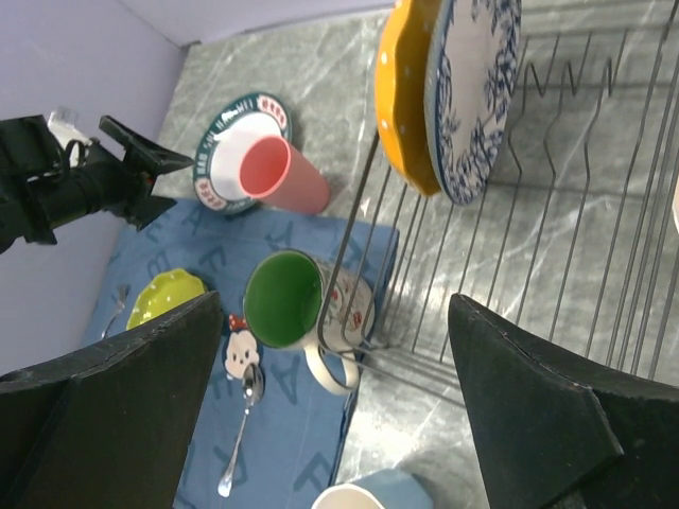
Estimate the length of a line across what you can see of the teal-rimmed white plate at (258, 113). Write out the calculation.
True size: about 19.8 cm
Opposite edges: (208, 206), (271, 94)
Size in the image = sqrt((271 - 208)^2 + (206 - 94)^2) = 129 px
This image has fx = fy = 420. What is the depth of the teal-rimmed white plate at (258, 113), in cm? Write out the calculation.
Depth = focal length * true size / size in the image = 420 * 19.8 / 129 = 64.5 cm
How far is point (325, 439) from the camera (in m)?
0.47
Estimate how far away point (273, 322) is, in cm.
45.7
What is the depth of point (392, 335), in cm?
46.6
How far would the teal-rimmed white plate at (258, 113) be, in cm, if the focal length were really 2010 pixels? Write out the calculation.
Depth = focal length * true size / size in the image = 2010 * 19.8 / 129 = 308.5 cm
